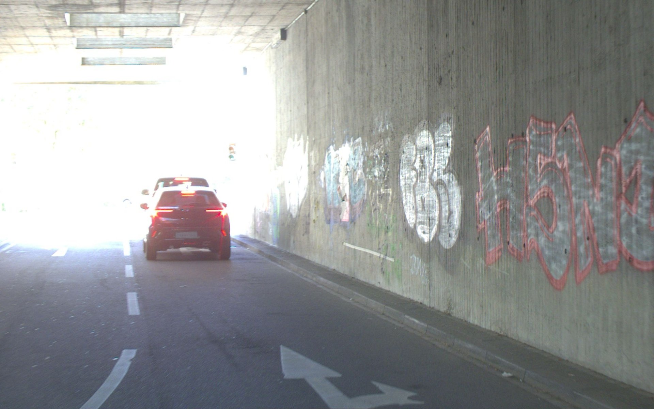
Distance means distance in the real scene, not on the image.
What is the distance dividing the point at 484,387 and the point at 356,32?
10100mm

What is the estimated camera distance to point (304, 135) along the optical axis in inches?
964

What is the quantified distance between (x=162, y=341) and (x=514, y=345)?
3682 mm

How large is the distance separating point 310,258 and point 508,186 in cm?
1273

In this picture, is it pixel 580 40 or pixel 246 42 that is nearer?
pixel 580 40

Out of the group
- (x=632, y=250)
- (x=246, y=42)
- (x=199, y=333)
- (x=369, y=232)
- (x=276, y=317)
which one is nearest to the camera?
(x=632, y=250)

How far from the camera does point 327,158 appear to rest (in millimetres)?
21753

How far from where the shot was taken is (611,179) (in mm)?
8884

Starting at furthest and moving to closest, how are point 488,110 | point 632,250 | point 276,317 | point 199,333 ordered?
point 276,317, point 199,333, point 488,110, point 632,250

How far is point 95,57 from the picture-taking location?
29.4 meters

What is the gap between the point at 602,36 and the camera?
904cm

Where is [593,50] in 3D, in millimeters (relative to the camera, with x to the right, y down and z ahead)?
(2115, -1174, 9195)

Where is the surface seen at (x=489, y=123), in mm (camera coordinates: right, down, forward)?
(1672, -776, 11816)

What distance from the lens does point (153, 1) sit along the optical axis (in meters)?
21.0

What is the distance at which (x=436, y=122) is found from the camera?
546 inches

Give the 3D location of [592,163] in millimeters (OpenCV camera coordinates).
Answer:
(2115, -292, 9206)

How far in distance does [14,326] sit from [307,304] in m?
4.35

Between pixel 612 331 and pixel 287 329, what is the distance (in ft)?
16.9

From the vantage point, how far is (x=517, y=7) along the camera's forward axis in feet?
35.8

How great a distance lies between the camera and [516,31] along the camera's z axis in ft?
36.1

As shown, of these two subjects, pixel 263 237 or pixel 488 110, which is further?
pixel 263 237

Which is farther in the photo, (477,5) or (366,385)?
(477,5)

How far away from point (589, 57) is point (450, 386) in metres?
2.84
